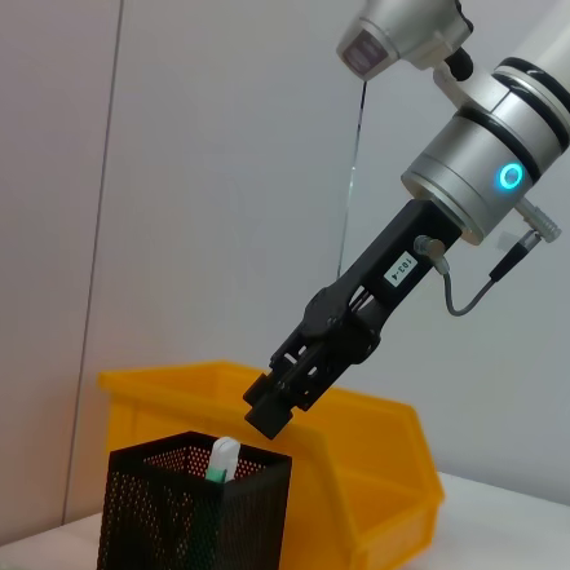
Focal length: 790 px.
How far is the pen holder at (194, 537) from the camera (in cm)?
42.6
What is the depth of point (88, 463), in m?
0.62
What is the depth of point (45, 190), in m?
0.54
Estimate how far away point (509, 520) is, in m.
0.75
